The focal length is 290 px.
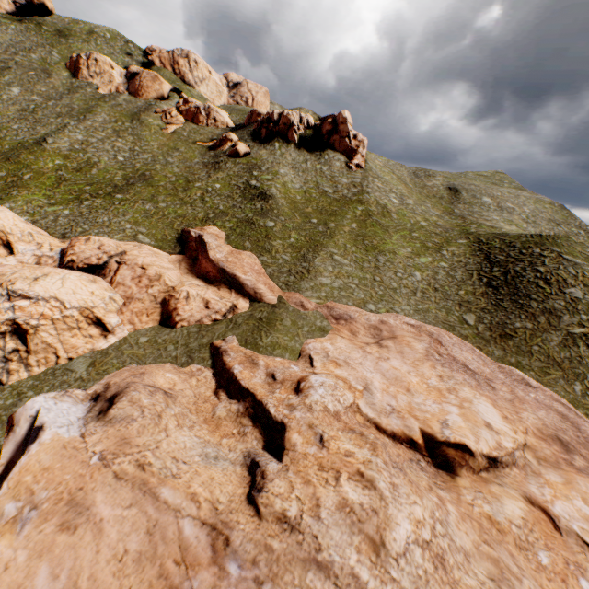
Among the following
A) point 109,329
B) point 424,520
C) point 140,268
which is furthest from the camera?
point 140,268

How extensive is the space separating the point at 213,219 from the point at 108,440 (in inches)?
1321

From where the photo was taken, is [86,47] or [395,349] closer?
[395,349]

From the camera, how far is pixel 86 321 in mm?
24859

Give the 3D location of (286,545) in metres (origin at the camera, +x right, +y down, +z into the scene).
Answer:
(-0.29, 9.33, 10.96)

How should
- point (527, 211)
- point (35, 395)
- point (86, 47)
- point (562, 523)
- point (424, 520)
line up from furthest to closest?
point (86, 47)
point (527, 211)
point (35, 395)
point (562, 523)
point (424, 520)

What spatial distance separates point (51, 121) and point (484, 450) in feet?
273

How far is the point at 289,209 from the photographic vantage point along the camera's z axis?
44594 millimetres

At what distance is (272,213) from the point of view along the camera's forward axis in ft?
142

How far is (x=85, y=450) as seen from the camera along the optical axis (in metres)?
13.2

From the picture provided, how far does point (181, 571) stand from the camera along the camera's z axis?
10828 mm

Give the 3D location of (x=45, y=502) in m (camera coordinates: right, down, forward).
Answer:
(-9.76, 8.17, 11.55)

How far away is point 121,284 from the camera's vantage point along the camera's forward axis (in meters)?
28.5

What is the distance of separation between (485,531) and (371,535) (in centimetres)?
687

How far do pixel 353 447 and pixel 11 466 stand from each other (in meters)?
16.0

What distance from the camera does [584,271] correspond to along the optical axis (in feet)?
103

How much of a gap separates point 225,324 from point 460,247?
107 feet

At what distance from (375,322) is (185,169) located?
1755 inches

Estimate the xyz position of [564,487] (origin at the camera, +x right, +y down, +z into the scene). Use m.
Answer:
(15.41, 11.00, 16.80)

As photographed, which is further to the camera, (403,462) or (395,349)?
(395,349)

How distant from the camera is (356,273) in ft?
112

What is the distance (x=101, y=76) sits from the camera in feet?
232
